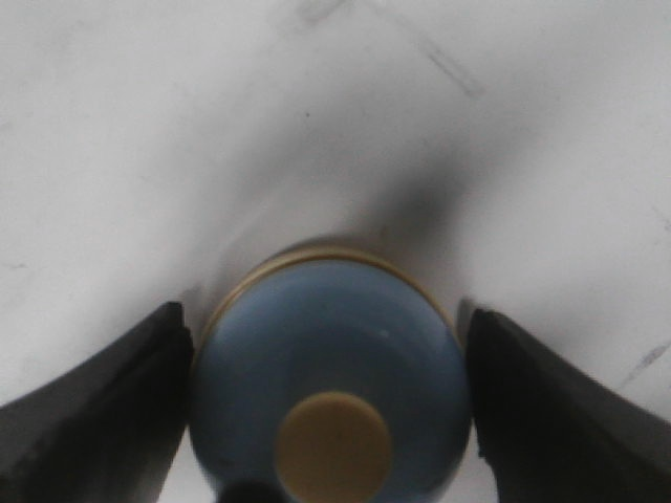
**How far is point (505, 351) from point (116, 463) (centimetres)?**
7.2 centimetres

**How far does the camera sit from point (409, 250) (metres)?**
0.132 metres

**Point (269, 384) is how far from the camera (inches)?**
3.7 inches

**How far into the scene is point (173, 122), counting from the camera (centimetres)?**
13.3 centimetres

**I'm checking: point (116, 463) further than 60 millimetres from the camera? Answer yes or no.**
yes

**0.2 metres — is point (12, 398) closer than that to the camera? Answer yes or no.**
yes

